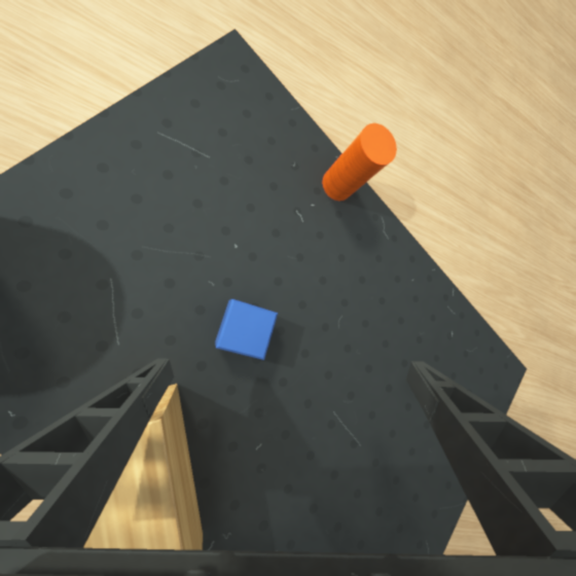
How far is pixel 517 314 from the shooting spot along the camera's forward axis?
10.85 inches

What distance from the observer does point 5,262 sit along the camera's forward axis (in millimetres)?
140

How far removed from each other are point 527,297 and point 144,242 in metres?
0.40

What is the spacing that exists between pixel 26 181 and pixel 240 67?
175 millimetres

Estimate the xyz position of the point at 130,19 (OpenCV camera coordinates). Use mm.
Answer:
(-115, -195, 173)

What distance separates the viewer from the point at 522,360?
0.890ft

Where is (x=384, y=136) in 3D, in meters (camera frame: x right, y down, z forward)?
(0.066, -0.104, 0.163)

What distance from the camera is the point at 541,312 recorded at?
0.29 meters

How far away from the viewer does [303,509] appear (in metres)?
0.18

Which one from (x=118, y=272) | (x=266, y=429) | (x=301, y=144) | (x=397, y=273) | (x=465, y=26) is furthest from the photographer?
(x=465, y=26)

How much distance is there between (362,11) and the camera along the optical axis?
241 mm

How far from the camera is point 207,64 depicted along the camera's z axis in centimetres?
18.7

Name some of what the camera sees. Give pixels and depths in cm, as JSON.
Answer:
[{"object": "cylinder", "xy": [360, 162], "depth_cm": 16.3}, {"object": "block", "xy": [246, 329], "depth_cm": 14.9}]

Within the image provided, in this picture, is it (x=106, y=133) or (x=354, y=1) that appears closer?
(x=106, y=133)

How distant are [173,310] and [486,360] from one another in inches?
12.19

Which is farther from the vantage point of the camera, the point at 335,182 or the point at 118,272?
the point at 335,182

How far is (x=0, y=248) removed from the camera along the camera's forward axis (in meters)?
0.14

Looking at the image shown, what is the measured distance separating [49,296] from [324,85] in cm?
27.3
